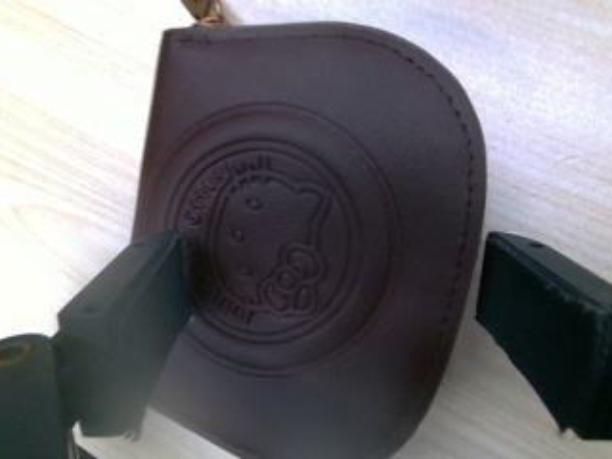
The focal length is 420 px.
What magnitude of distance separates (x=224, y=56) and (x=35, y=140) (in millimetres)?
89

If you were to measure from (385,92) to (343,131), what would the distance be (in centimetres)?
1.2

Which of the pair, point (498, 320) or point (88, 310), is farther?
point (498, 320)

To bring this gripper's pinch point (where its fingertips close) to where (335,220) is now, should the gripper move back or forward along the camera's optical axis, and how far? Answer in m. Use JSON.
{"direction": "back", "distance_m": 0.020}

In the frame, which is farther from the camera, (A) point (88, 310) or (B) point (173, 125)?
(B) point (173, 125)

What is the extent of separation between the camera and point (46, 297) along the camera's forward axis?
0.485ft

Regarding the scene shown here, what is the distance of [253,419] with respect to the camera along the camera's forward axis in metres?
0.10

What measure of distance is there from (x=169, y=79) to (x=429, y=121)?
0.06m

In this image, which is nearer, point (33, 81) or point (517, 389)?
point (517, 389)

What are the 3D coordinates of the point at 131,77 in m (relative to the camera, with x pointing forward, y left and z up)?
(0.130, 0.056, 0.048)

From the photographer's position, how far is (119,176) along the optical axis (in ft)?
0.44

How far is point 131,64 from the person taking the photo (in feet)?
0.42

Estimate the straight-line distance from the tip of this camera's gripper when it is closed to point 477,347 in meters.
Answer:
0.05

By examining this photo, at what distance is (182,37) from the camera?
98mm

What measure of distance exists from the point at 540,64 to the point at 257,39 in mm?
69

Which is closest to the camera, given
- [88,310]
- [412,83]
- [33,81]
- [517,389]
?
[88,310]

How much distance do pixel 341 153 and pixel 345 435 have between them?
0.06 m

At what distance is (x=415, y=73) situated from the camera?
0.09m

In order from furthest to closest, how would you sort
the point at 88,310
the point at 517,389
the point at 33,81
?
the point at 33,81
the point at 517,389
the point at 88,310

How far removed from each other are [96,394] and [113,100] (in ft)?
0.33

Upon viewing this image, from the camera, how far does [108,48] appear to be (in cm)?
13.0

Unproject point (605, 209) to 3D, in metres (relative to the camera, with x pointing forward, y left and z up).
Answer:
(0.104, -0.073, 0.005)

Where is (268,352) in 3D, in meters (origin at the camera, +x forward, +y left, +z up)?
(0.098, 0.009, -0.029)

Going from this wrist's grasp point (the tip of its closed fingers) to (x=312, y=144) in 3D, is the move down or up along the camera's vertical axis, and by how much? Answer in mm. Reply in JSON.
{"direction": "up", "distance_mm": 27}

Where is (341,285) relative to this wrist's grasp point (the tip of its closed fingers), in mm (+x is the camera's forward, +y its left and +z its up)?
(-20, -2, -4)

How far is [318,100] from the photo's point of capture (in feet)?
0.30

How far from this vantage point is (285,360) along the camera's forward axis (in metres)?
0.10
